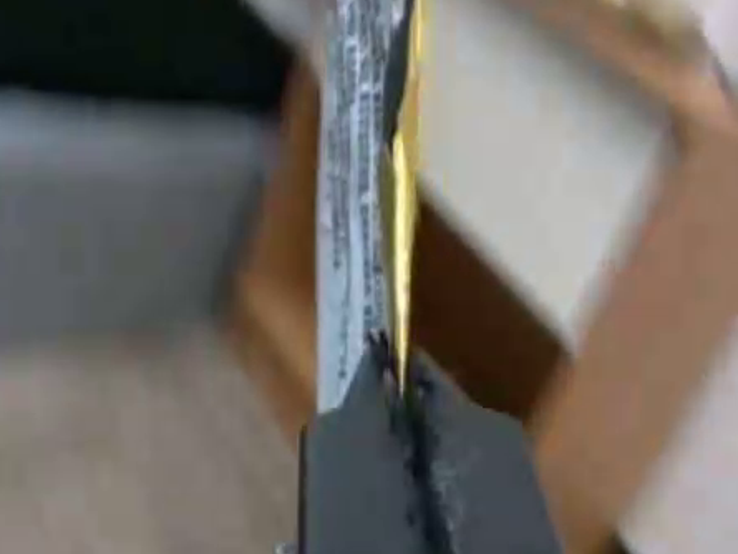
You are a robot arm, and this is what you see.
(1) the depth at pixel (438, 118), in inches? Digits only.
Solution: 29.4
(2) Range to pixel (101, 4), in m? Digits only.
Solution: 0.736
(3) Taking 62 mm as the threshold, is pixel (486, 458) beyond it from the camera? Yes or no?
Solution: Yes.
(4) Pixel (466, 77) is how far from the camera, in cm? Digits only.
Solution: 72.2
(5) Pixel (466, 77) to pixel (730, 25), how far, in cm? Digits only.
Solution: 36.6
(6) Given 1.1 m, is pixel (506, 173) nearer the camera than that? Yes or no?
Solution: Yes.
